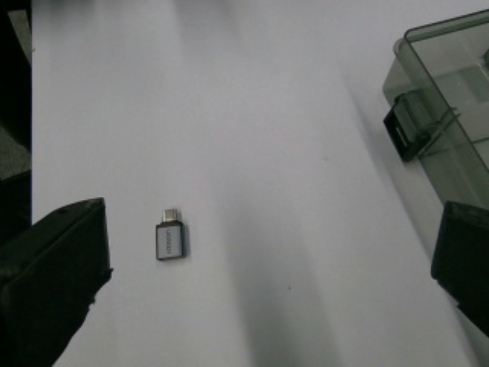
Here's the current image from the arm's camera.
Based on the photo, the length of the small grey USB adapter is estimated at 2.6 cm.
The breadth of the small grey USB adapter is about 1.5 cm.
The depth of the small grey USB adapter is 17.3 cm.
